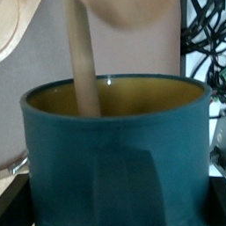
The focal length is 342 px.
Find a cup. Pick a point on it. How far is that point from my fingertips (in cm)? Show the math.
Where the fingertips would meet: at (121, 199), depth ≈ 16.4 cm
Cup: at (113, 164), depth ≈ 10.0 cm
Forward = object depth - fingertip depth = 10.0 - 16.4 = -6.4 cm
Right of the fingertips ≈ 0.2 cm
Down from the fingertips ≈ -3.4 cm
Straight-line distance = √(forward² + right² + down²) = √((-6.4)² + 0.2² + (-3.4)²) = 7.2 cm
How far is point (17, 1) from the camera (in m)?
0.34
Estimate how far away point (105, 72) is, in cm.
44.7
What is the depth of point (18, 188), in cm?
13.7
